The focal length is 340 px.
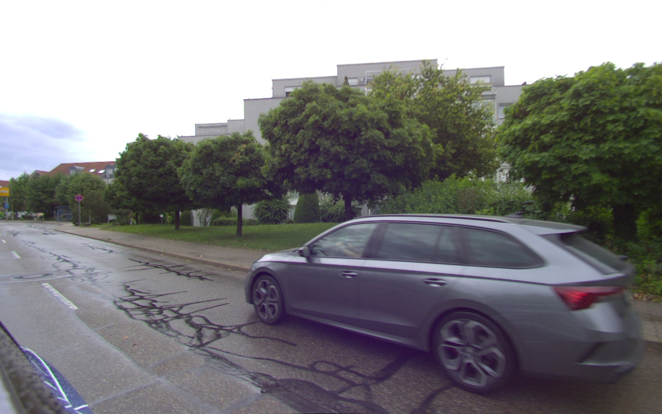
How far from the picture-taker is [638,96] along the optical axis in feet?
17.9

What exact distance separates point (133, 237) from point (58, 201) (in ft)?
151

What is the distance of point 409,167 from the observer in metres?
10.2

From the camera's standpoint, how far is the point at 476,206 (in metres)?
8.13

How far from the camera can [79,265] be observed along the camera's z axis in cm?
1029

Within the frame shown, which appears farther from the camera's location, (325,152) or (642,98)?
(325,152)

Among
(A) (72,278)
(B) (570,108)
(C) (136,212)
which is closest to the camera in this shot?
(B) (570,108)

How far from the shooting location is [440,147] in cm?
1107

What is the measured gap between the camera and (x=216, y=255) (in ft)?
39.1

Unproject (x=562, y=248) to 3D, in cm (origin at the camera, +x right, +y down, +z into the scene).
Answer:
(174, 31, 253)

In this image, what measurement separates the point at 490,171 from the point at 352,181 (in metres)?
6.01

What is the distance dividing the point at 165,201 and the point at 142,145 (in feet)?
10.8

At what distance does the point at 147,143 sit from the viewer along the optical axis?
1880 centimetres

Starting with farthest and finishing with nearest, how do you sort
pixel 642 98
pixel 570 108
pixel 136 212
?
1. pixel 136 212
2. pixel 570 108
3. pixel 642 98

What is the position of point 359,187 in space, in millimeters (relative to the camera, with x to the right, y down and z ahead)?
(970, -500, 9873)

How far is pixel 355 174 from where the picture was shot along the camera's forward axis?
30.4 feet

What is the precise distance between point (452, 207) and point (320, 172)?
354cm

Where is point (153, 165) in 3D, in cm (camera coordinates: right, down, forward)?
(-930, -210, 1857)

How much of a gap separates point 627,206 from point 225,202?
13688 millimetres

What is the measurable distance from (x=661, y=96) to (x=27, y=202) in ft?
280

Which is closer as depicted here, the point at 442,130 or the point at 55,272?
the point at 55,272

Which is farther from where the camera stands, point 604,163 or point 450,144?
point 450,144

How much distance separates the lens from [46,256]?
12.6 meters
